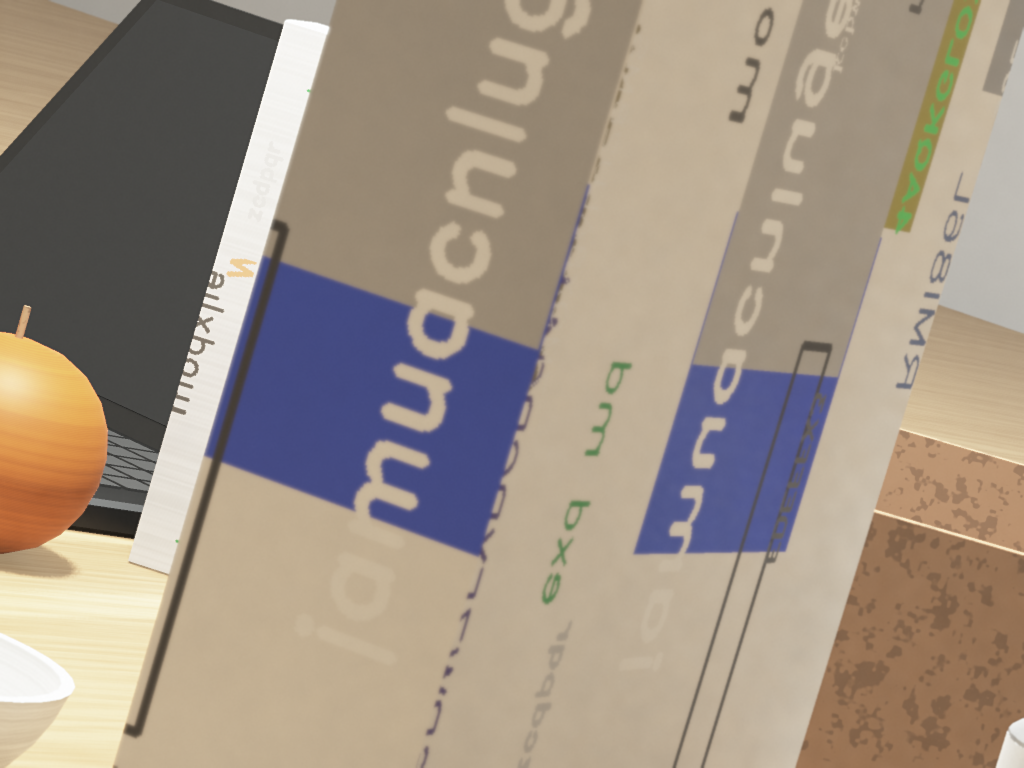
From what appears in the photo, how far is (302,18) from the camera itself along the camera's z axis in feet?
16.14

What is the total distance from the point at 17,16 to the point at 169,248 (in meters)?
2.98

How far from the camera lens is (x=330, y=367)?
71.4 cm

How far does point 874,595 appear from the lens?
3.474 feet

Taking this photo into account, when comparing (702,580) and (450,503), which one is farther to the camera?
(702,580)

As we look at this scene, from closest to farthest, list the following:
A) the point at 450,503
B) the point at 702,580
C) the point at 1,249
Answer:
the point at 450,503, the point at 702,580, the point at 1,249

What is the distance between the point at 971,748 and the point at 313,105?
0.40 m

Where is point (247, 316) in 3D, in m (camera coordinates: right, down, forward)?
(-0.045, -0.012, 0.721)

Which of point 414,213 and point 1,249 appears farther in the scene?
point 1,249

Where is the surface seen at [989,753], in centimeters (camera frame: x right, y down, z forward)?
(12.0, 9.3, 106.5)

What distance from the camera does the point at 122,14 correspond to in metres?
5.10

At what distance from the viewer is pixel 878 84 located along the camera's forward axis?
797mm

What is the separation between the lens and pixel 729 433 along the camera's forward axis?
30.88 inches

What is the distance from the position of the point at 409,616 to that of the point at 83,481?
0.61m

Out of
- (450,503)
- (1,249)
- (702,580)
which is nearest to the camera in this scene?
(450,503)

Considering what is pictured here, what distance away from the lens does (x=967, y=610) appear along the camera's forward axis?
1.06 metres

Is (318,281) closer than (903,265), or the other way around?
(318,281)

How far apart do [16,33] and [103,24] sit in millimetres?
731

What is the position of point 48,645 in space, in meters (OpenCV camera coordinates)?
(-0.133, 0.075, 1.211)

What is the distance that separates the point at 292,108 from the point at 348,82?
65.7 centimetres

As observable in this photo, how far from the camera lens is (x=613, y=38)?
0.69 meters

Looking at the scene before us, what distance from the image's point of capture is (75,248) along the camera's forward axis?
1.68 m

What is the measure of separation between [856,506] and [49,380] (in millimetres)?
492
